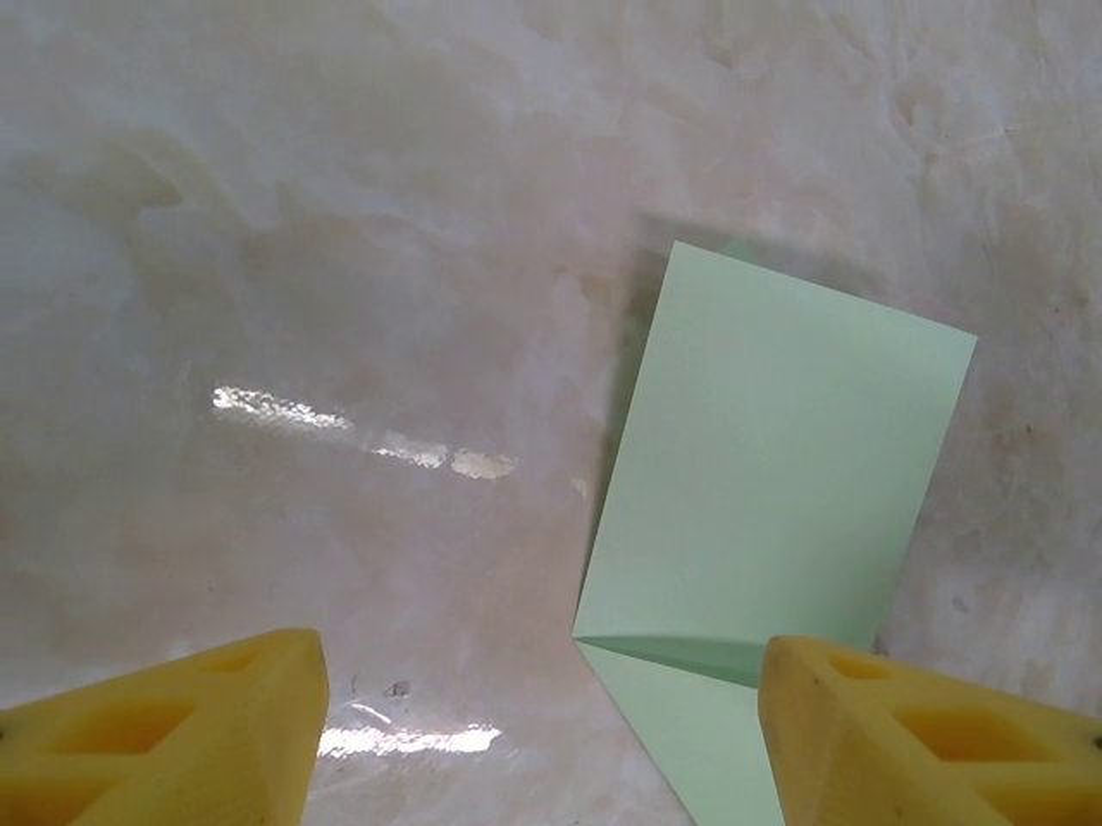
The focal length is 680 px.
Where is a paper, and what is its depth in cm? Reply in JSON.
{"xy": [794, 403], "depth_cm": 17.5}
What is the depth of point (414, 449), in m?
0.144
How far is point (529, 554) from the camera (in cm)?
16.1
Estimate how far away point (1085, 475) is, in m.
0.317
